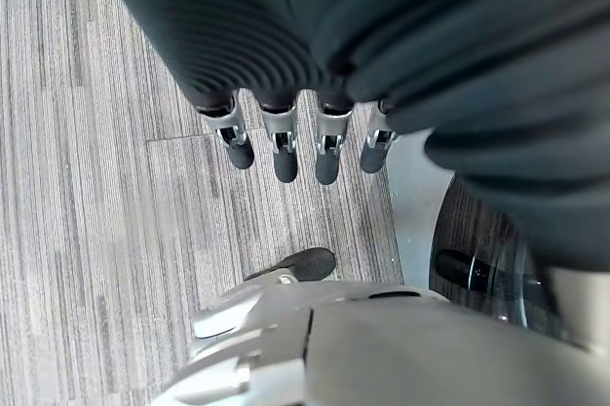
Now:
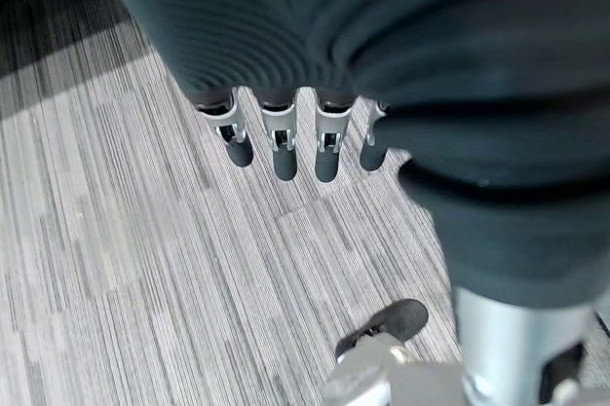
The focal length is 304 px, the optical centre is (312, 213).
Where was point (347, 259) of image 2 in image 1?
[210, 204]
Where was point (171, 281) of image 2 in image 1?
[12, 176]
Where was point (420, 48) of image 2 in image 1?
on the gripper
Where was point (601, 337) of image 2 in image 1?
hidden
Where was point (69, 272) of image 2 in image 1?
out of view
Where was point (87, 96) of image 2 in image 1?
out of view
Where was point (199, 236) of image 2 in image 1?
[55, 136]
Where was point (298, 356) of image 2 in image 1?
[129, 284]
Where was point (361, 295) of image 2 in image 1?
[212, 241]
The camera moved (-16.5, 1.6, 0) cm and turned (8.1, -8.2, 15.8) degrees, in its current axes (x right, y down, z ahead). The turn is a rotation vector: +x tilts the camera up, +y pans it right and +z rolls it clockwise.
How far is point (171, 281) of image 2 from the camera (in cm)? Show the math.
Same point in image 1: (12, 176)
Lens distortion: small
Corrected for the turn = (12, 176) rotated by (-8.1, 8.2, -15.8) degrees = (91, 289)
Disparity in x = 91 - 171 = -80 px
Pixels from centre = 91 - 312 = -221 px
Depth = (focal length · move right - pixels from centre · move ahead) / disparity = (304 · (-16.5) - (-221) · 0) / (-80) = (-5016 - 0) / (-80) = -5016 / (-80) = 62.7 cm
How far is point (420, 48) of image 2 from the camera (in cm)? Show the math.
Same point in image 1: it moves with the camera, so can't triangulate
Depth ≈ 5.3 cm
